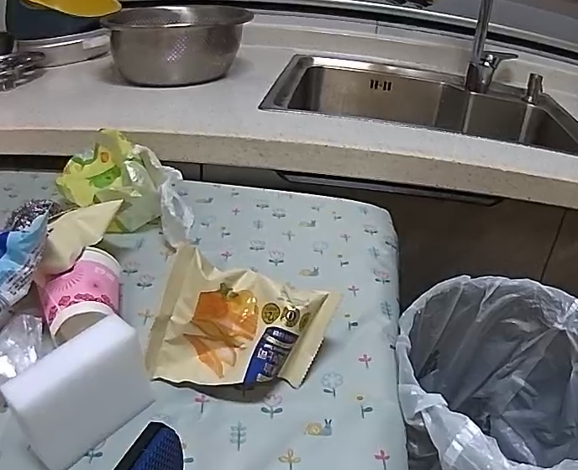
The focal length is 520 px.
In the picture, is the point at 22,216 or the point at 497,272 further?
the point at 497,272

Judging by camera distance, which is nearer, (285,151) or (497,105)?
(285,151)

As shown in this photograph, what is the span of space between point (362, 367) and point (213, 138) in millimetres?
374

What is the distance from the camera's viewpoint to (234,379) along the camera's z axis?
360 millimetres

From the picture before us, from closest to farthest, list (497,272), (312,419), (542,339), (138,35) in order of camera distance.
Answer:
(312,419) → (542,339) → (497,272) → (138,35)

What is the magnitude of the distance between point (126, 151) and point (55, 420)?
1.143 feet

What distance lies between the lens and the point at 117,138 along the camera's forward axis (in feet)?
2.009

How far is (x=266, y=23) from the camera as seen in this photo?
1.134 metres

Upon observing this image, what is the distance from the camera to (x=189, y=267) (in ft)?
1.236

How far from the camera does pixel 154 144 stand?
0.668 metres

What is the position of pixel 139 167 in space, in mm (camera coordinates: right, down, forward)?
(-163, -73, 547)

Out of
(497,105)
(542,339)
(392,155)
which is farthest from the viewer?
(497,105)

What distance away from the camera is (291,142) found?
0.647 m

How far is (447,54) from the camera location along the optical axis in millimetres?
1097

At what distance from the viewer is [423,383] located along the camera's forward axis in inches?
21.38

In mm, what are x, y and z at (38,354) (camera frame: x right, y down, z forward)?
(-198, 85, 364)

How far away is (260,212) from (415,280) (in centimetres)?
26.5

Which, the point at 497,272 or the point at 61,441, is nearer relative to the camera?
the point at 61,441

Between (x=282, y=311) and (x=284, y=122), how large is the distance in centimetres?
38.7

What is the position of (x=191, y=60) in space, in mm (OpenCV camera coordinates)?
(-168, -285, 821)

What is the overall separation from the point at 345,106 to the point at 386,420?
851mm

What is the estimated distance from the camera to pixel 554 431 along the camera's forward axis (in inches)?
20.16

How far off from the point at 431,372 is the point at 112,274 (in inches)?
13.83
